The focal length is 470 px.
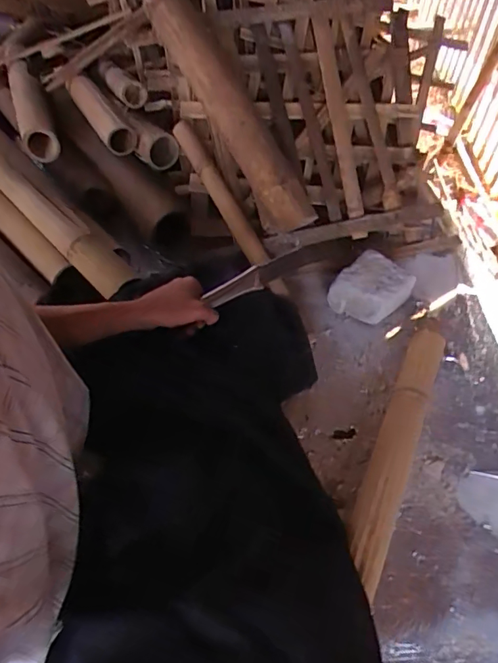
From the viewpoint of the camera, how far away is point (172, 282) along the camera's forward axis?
2.356 ft

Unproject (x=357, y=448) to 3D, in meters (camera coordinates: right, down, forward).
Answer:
(0.187, 0.200, 0.812)

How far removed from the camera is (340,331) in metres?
0.939

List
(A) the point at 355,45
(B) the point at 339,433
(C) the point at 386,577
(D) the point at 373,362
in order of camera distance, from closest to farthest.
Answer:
1. (C) the point at 386,577
2. (B) the point at 339,433
3. (D) the point at 373,362
4. (A) the point at 355,45

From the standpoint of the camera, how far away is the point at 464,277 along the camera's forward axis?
1024 mm

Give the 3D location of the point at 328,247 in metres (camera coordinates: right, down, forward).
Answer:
(0.164, -0.172, 0.973)

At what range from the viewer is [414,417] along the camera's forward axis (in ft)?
2.425

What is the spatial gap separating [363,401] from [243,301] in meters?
0.293

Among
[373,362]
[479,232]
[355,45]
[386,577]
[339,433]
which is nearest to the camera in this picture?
[386,577]

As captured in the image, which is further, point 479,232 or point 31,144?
point 479,232

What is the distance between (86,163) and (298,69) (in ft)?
1.633

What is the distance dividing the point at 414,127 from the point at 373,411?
2.066 feet

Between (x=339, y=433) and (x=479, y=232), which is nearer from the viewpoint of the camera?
(x=339, y=433)

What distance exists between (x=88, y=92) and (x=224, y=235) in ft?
1.424

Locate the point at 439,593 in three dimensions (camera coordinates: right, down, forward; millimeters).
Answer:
(277, 380, 685)

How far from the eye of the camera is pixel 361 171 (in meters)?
1.057

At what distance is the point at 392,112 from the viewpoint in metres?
1.028

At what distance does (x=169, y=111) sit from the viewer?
3.303 feet

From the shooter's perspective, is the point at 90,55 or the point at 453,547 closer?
the point at 453,547

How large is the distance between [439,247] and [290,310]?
16.17 inches

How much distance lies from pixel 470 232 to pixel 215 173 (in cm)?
127.2

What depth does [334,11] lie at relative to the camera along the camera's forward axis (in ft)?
3.348

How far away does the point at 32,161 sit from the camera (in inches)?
38.73
